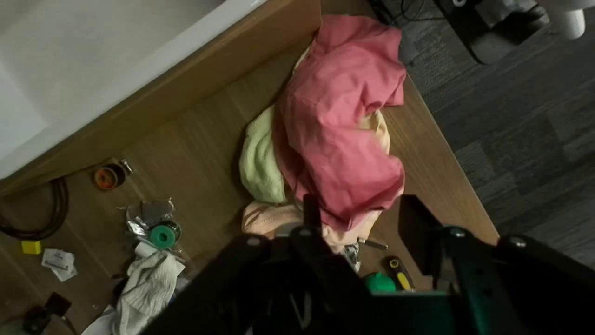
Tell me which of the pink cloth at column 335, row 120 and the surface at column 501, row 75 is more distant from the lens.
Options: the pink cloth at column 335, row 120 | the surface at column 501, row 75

the surface at column 501, row 75

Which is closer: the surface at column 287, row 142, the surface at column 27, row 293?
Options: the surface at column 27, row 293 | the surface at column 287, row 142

the surface at column 287, row 142

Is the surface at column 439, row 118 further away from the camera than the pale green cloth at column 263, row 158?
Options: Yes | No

Yes

